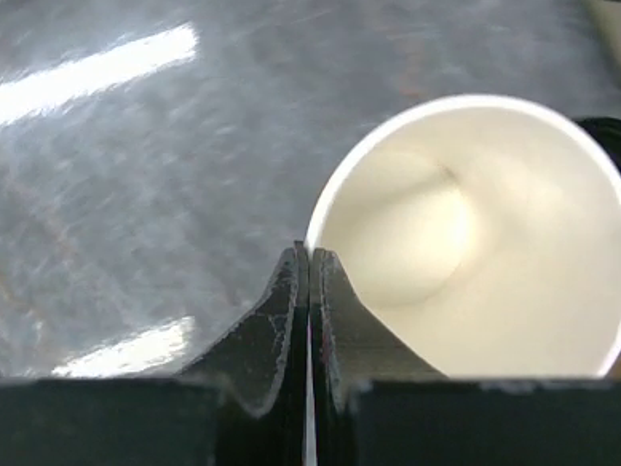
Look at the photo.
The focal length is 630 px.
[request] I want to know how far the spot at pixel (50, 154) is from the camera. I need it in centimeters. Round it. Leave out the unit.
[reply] 38
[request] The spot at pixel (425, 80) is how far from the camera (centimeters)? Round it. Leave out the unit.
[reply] 40
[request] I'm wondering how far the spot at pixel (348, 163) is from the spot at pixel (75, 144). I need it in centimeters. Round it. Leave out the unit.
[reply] 28
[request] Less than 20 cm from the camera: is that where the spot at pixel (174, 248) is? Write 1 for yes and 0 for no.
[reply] 0
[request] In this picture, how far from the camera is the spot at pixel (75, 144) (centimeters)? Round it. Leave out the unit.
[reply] 38
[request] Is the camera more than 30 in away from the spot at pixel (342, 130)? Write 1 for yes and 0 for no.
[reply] 0
